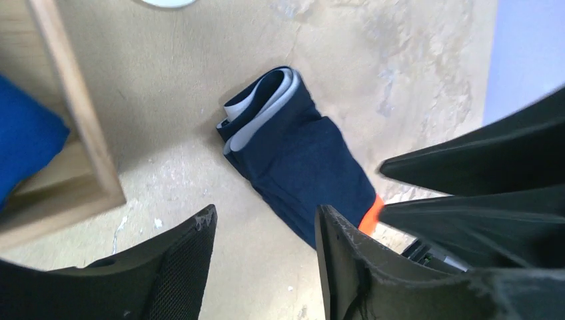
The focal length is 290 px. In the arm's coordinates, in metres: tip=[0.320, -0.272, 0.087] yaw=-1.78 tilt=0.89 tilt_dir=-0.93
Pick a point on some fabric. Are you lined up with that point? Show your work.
Fabric: pixel (287, 153)
Going straight down, the gripper lands at: (205, 179)
Gap right in the image ~ 0.062 m
Gap up in the image ~ 0.015 m
Image right, in the arm's axes = (cos(yaw), sin(yaw)) = (cos(-1.78), sin(-1.78)) = (-0.208, -0.978)
Image up, in the arm's axes = (-sin(yaw), cos(yaw)) = (0.978, -0.208)
Move = gap right * image right + gap up * image up = 0.062 * (-0.208, -0.978) + 0.015 * (0.978, -0.208) = (0.002, -0.064) m
Target = tip + move = (0.320, -0.272) + (0.002, -0.064) = (0.322, -0.336) m
Distance to move = sqrt(0.002**2 + (-0.064)**2) = 0.064 m
Lined up (within 0.02 m)? 0.064 >= 0.02, so no
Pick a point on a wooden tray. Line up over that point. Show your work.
Wooden tray: pixel (73, 190)
Going straight down, the gripper lands at: (205, 179)
Gap right in the image ~ -0.079 m
Gap up in the image ~ 0.013 m, ignoring height (the point only appears below the landing spot because of the viewpoint)
Image right, in the arm's axes = (cos(yaw), sin(yaw)) = (cos(-1.78), sin(-1.78)) = (-0.208, -0.978)
Image up, in the arm's axes = (-sin(yaw), cos(yaw)) = (0.978, -0.208)
Move = gap right * image right + gap up * image up = -0.079 * (-0.208, -0.978) + 0.013 * (0.978, -0.208) = (0.029, 0.075) m
Target = tip + move = (0.320, -0.272) + (0.029, 0.075) = (0.349, -0.197) m
Distance to move = sqrt(0.029**2 + 0.075**2) = 0.080 m
Lined up before the move (within 0.02 m)? 0.080 >= 0.02, so no
